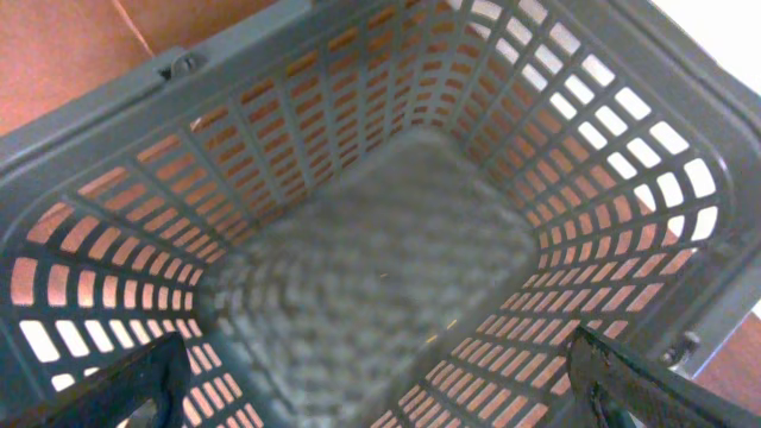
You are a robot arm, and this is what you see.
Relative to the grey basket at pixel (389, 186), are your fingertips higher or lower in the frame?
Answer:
Lower.
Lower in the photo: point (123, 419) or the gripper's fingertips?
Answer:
Point (123, 419).
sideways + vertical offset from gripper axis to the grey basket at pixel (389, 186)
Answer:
0.9 cm right; 10.3 cm down.
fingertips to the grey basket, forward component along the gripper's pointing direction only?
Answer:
~36.7 cm.
